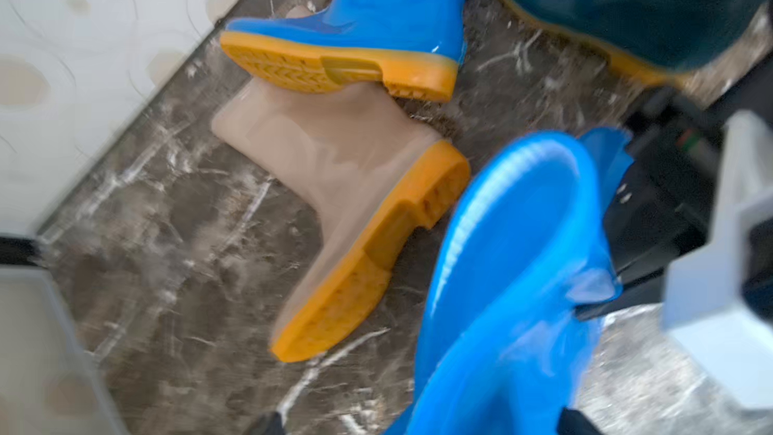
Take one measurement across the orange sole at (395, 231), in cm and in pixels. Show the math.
Real size ≈ 22.7 cm
Opposite edges: (295, 361), (458, 151)
Size in pixels = sqrt((458 - 295)^2 + (361 - 151)^2) = 266 px
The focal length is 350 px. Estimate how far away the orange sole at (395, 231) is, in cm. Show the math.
Distance = focal length * real size / size in pixels = 350 * 22.7 / 266 = 29.9 cm
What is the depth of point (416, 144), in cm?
31.4
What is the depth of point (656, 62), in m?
0.304
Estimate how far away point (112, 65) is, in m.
0.437
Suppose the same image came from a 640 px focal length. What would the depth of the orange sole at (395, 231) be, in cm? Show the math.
Distance = focal length * real size / size in pixels = 640 * 22.7 / 266 = 54.6 cm
